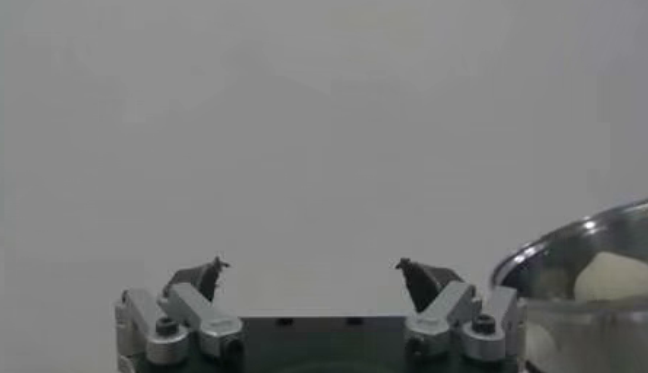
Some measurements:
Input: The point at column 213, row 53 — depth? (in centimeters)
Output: Roughly 63.3 cm.
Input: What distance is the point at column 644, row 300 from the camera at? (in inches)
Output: Roughly 12.3 in.
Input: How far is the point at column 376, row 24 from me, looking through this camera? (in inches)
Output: Roughly 25.7 in.
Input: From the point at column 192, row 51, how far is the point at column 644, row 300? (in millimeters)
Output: Roughly 552 mm.
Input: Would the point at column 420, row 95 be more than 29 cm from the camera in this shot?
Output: Yes.
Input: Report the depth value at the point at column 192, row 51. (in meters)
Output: Roughly 0.630 m.
